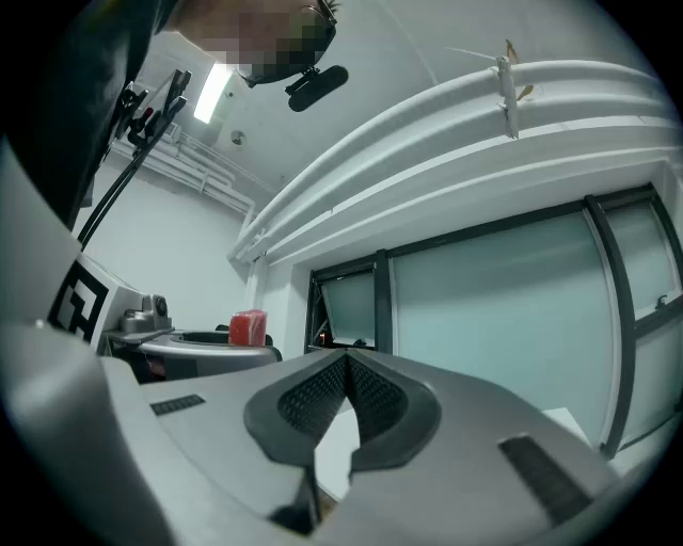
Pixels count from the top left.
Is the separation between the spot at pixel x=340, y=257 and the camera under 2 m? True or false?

True.

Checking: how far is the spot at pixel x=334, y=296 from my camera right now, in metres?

Somewhere near 1.71 m.

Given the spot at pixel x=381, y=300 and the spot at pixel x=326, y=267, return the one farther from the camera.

The spot at pixel x=326, y=267 is the more distant one.

